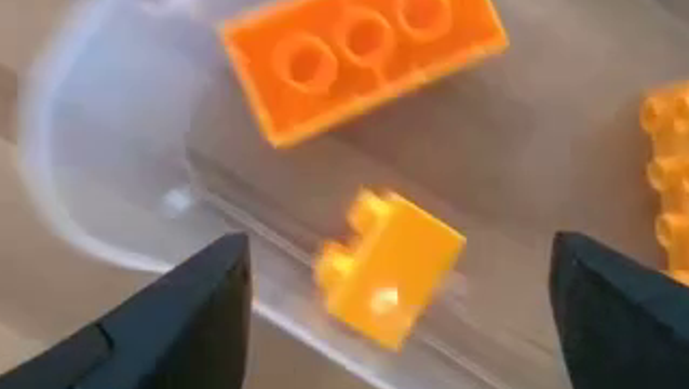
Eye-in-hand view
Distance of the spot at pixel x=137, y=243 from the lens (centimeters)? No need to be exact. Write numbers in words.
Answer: twenty centimetres
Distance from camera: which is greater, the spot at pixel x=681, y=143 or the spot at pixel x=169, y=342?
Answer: the spot at pixel x=681, y=143
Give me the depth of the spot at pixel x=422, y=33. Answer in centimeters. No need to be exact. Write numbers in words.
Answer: seventeen centimetres
